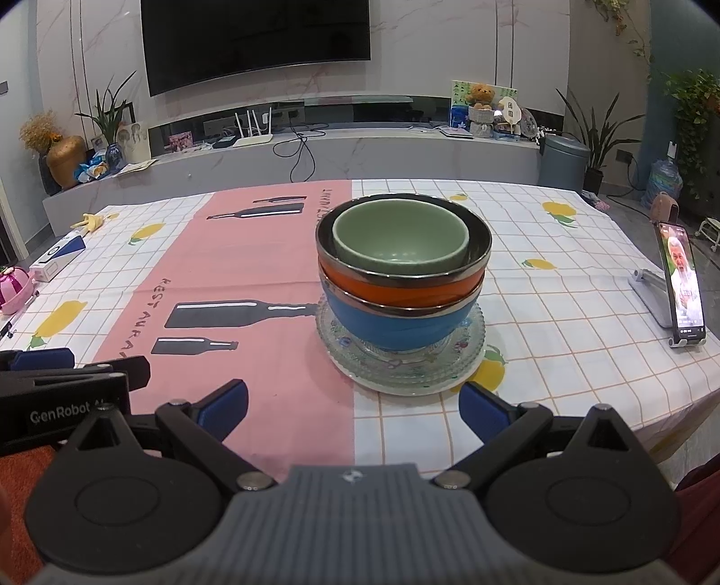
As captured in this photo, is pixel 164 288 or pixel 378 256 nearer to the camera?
pixel 378 256

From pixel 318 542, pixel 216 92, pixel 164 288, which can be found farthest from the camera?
pixel 216 92

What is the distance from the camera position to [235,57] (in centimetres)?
124.8

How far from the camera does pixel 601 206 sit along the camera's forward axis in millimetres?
1374

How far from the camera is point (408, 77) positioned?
142.7 centimetres

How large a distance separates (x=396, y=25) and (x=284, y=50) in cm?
56.3

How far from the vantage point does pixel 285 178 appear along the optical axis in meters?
1.524

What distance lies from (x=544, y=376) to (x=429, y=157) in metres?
1.442

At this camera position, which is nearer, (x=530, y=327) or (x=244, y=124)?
(x=530, y=327)

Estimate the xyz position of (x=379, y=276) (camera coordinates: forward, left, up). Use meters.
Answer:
(0.193, -0.014, 0.015)

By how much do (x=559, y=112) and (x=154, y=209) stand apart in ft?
6.679

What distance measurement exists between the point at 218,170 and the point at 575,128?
1.997 metres

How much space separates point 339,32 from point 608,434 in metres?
1.727

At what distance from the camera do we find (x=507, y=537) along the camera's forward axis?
3.9 centimetres

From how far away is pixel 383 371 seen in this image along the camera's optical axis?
253mm

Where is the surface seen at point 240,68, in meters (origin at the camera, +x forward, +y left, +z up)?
(1.291, 0.559, 1.151)

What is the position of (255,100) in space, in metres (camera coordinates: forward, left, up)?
(1.485, 0.517, 1.063)

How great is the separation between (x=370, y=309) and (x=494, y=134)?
168.9 centimetres

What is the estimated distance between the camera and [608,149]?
4.503 ft

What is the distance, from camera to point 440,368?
0.253m

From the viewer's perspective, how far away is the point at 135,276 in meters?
0.413

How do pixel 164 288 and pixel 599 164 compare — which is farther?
pixel 599 164

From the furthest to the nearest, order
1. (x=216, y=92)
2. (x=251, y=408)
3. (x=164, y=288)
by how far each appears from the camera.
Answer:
(x=216, y=92) → (x=164, y=288) → (x=251, y=408)
